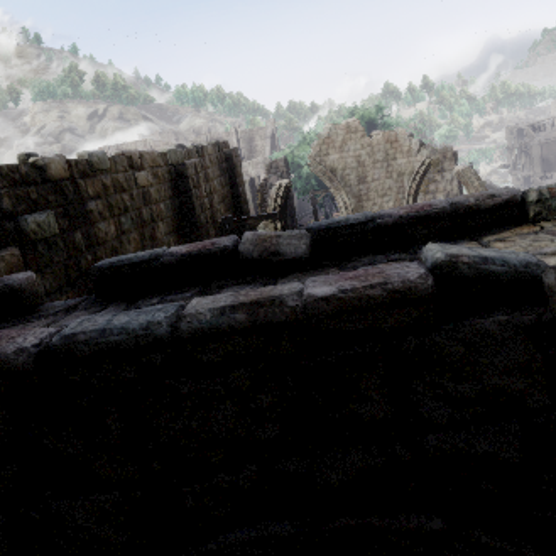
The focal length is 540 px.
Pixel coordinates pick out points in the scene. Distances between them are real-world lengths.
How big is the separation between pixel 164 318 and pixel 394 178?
22.1 m

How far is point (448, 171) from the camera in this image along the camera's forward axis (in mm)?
32717

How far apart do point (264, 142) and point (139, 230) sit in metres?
64.8

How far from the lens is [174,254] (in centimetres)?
426

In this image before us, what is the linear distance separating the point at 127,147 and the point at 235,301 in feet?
226

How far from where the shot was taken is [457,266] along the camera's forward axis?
2.42 m

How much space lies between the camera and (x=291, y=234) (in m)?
4.14

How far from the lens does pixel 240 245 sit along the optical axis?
4183mm

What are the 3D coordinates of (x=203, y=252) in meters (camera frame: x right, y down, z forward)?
(-0.55, -0.22, 4.23)

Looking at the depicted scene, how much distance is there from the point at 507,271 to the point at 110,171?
9.80 m

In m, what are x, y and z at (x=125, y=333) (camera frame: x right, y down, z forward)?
(-0.64, 0.22, 2.49)

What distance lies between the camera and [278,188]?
24.1 meters

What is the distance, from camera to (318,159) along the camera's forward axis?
930 inches

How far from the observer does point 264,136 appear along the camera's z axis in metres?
74.0

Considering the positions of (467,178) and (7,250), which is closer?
(7,250)

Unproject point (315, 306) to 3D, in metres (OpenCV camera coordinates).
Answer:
(0.17, 0.11, 2.38)

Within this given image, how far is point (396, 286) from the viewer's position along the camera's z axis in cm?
232

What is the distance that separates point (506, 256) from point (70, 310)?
3.16 meters

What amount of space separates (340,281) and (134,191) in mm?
10126
